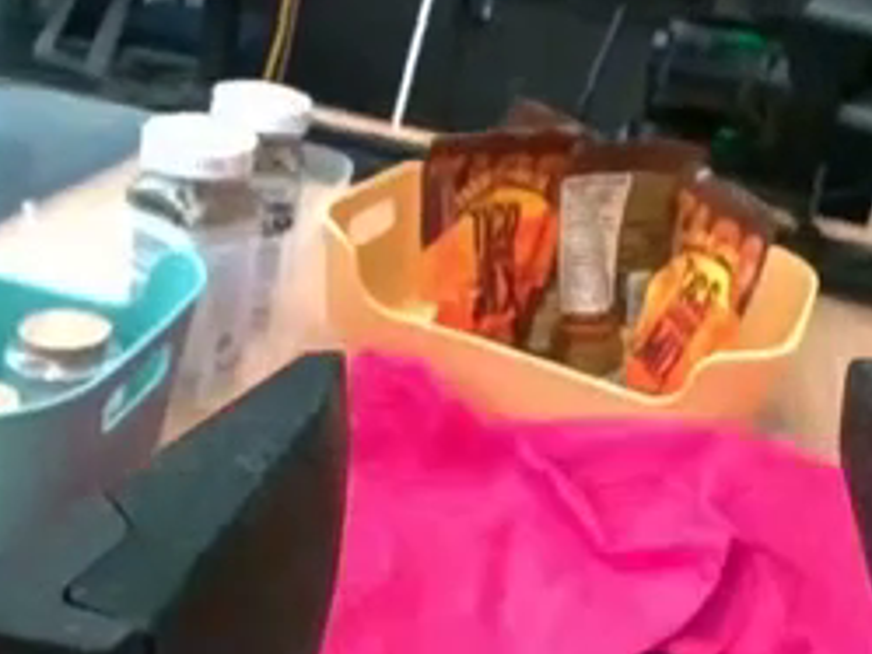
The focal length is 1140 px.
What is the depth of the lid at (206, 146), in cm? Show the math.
Real size ≈ 4.3 cm
Opposite edges: (141, 146), (253, 146)
Apparent size = 253 - 141 = 112 px
Distance from the camera = focal length × real size / apparent size = 1140 × 4.3 / 112 = 43.8 cm
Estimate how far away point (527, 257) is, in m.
0.509
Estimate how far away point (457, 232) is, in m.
0.502
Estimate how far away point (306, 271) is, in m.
0.575
